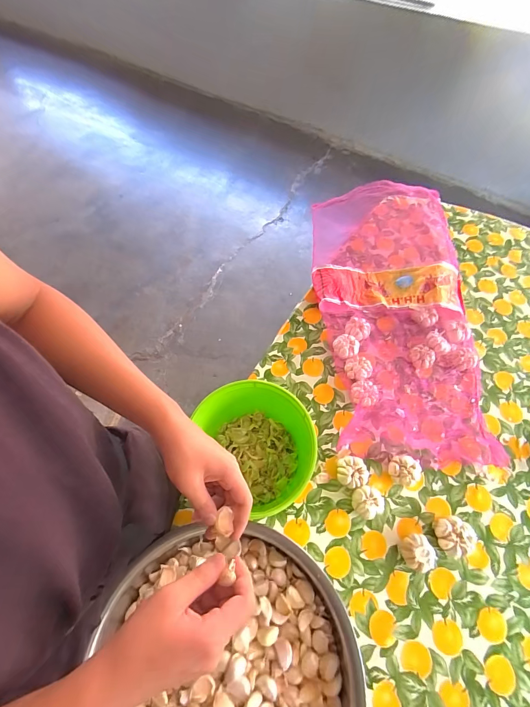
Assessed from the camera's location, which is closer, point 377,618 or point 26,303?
point 26,303

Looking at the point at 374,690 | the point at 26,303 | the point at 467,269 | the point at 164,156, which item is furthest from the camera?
the point at 164,156

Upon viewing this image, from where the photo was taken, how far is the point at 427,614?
0.541 metres

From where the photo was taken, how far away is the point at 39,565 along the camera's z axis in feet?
0.782

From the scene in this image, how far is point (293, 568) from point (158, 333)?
127.3 cm

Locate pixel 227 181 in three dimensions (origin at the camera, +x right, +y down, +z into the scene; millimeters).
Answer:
(-249, -1138, 2116)

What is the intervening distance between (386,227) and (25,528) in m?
0.997

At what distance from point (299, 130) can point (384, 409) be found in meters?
2.349

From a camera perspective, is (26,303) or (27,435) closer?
(27,435)

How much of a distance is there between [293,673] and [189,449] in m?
0.362

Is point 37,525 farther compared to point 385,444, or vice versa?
point 385,444

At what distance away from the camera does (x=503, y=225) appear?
0.938 metres

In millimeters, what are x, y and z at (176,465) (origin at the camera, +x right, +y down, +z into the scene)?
(-101, 129, 368)

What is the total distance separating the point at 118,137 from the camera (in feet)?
7.352

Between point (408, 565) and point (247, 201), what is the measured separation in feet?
6.665

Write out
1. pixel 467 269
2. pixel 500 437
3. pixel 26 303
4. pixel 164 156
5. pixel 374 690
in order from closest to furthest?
pixel 26 303, pixel 374 690, pixel 500 437, pixel 467 269, pixel 164 156

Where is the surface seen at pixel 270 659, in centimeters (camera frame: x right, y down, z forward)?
(0.7, 42.8, 44.8)

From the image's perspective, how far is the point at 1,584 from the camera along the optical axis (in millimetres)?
203

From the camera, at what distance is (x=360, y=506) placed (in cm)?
58.8

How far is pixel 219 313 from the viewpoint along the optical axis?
5.436ft

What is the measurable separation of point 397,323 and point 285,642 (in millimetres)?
655

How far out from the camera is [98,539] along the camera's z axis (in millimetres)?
316

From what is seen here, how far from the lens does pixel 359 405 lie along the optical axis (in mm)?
690
